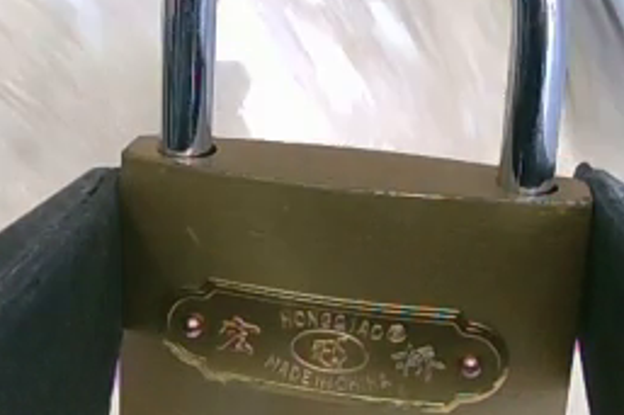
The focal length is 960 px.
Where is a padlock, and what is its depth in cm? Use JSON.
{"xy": [355, 316], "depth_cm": 13.0}
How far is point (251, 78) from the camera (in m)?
0.274
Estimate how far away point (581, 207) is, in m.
0.127
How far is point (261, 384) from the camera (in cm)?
13.4
